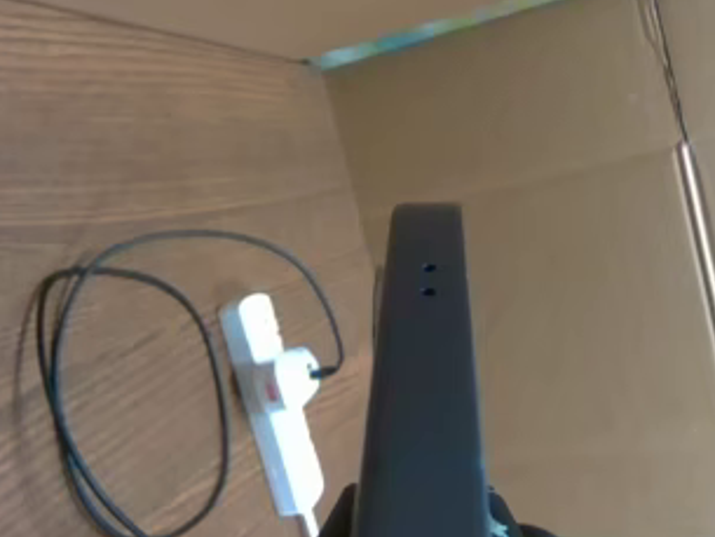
Compute the norm of the vector from point <636, 406> to point <627, 277>. In centimetres, please. 17.5 cm
Compute the norm of the vector from point <282, 477> to point <33, 451>. In centimetres, please. 27.3 cm
Compute the norm of the vector from point <549, 486> to point <80, 73>. In centimetres, please. 79.4 cm
